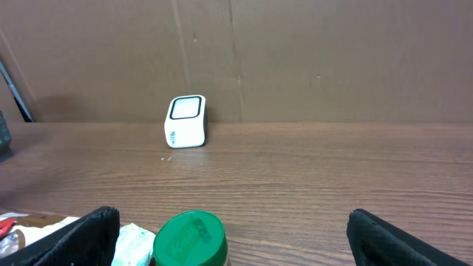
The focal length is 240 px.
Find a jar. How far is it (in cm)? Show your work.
Position in the image: (189, 244)
Edge pixels: (154, 238), (225, 238)
Size in the image = 225 - 154 = 71 px
Real size ≈ 6.6 cm
Depth = focal length · real size / size in the image = 240 · 6.6 / 71 = 22.3 cm
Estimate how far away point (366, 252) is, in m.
0.08
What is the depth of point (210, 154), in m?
0.51
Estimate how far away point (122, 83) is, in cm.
71.5
